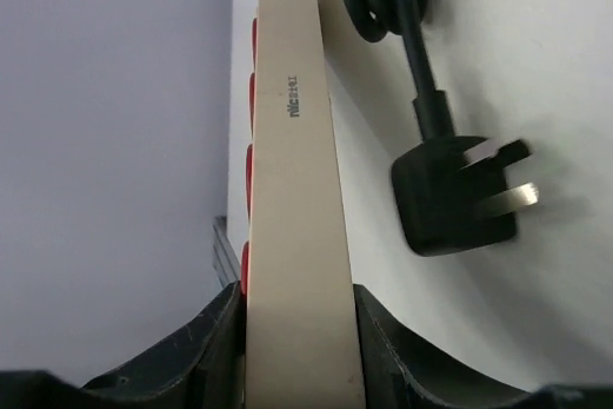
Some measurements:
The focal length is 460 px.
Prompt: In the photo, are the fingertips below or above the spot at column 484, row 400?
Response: In the photo, the fingertips are above the spot at column 484, row 400.

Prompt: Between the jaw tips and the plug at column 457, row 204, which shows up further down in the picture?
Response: The jaw tips are further down in the picture.

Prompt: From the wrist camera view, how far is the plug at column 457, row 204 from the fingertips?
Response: Estimated at 5.7 centimeters.

